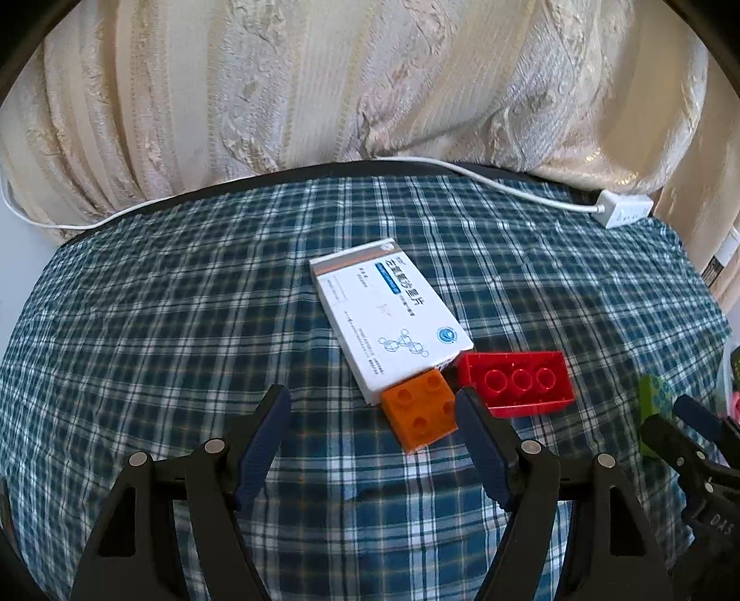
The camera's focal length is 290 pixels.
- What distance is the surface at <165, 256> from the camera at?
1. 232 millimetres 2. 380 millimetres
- 1. 232 millimetres
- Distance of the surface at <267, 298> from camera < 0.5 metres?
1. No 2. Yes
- 2. Yes
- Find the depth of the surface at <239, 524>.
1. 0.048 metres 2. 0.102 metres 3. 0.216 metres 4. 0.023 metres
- 2. 0.102 metres
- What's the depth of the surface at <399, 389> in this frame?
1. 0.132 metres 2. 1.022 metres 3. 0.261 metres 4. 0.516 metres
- 1. 0.132 metres
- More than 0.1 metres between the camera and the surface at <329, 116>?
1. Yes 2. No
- 1. Yes
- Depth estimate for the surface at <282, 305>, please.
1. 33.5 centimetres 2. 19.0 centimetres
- 2. 19.0 centimetres
